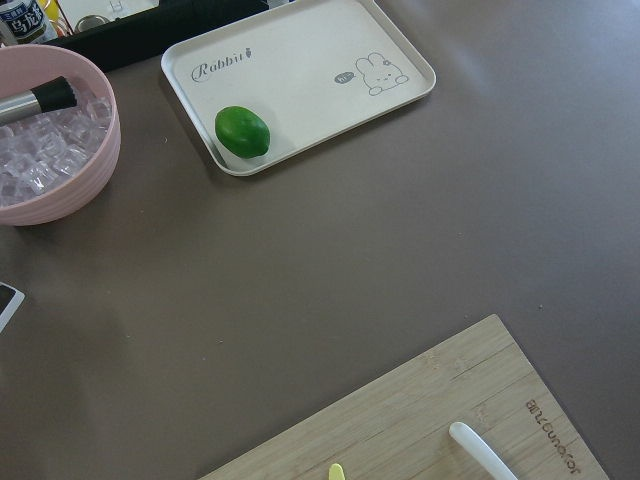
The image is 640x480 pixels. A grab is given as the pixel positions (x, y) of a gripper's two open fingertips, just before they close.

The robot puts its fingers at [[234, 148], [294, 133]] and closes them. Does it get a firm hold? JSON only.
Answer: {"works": false, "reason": "finger_hits_object"}

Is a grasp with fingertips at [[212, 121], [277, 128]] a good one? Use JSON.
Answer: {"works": true}

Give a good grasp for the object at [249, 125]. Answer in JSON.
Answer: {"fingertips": [[206, 132], [280, 137]]}

